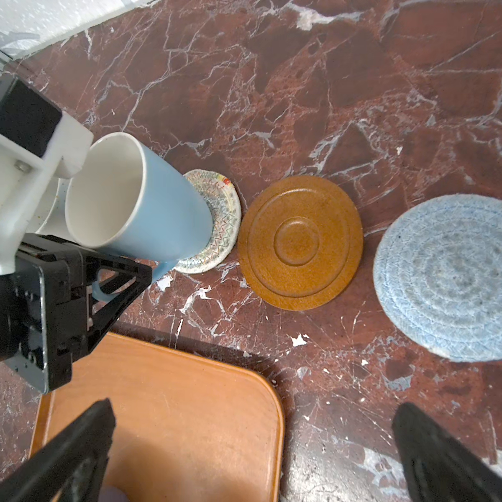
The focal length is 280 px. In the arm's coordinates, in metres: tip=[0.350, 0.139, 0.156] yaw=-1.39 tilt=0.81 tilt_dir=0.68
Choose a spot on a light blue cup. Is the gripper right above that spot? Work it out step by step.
Light blue cup: at (135, 211)
Where the gripper would land: (331, 360)
Error right in the picture ≈ -0.097 m
Error up in the picture ≈ 0.095 m
Picture right, in the arm's axes = (cos(yaw), sin(yaw)) = (cos(-1.39), sin(-1.39)) = (0.180, -0.984)
Picture up, in the arm's axes = (-sin(yaw), cos(yaw)) = (0.984, 0.180)
Move = error right * picture right + error up * picture up = -0.097 * (0.180, -0.984) + 0.095 * (0.984, 0.180) = (0.076, 0.113) m
Goal = tip + move = (0.350, 0.139) + (0.076, 0.113) = (0.426, 0.252) m
Distance to move = sqrt(0.076^2 + 0.113^2) = 0.136 m
Lined up (within 0.02 m)? 0.136 >= 0.02, so no
